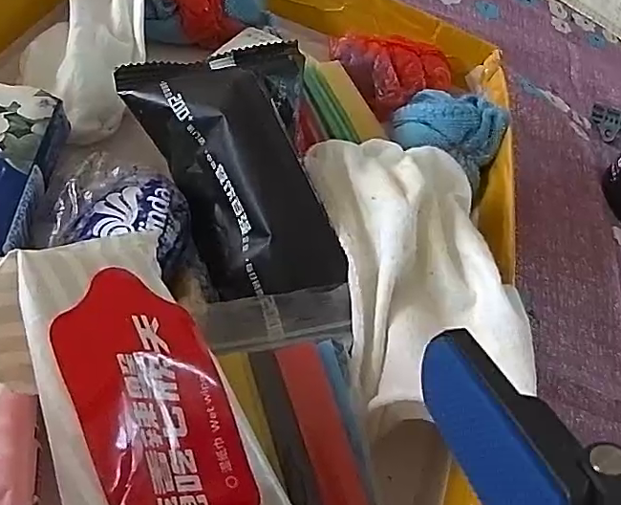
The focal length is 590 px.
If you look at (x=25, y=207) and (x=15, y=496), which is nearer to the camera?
(x=15, y=496)

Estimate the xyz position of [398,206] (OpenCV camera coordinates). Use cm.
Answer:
(2.8, -1.4, 18.2)

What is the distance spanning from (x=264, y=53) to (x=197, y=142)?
56mm

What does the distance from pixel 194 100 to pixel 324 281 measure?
7.9 cm

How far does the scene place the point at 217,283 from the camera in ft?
0.62

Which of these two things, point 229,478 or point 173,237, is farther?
point 173,237

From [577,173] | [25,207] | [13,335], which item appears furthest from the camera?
[577,173]

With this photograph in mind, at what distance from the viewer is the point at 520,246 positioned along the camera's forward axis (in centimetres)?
27.3

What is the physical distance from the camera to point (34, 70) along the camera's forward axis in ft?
0.68

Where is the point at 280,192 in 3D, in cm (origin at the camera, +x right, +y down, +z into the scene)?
(-1.0, -1.9, 18.7)

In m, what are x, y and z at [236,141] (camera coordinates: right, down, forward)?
(-0.024, -0.037, 0.192)

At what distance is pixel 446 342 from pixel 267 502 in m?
0.06

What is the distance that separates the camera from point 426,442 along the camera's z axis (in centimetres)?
18.9

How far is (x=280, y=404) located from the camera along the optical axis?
0.15 meters

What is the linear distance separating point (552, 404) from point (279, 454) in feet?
0.43

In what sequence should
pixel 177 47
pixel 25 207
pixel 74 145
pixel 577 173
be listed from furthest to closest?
1. pixel 577 173
2. pixel 177 47
3. pixel 74 145
4. pixel 25 207

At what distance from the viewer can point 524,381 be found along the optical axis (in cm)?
15.5

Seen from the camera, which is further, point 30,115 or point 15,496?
point 30,115

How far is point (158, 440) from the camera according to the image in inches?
4.44

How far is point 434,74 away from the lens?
0.934 feet

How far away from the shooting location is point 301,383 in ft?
0.52

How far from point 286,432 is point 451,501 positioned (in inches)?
2.41

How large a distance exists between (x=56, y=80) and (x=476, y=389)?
7.62 inches
